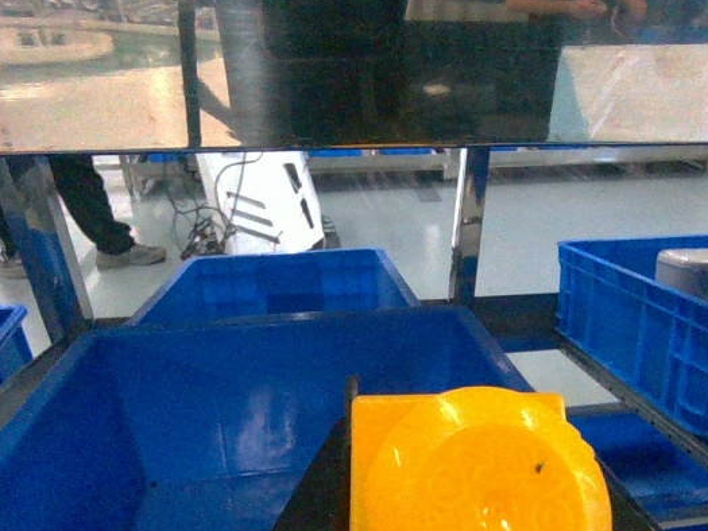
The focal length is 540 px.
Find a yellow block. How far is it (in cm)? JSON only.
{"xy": [478, 515], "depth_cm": 6.2}
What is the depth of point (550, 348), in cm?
98.8
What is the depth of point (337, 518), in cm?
6.6
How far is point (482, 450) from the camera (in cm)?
6.4
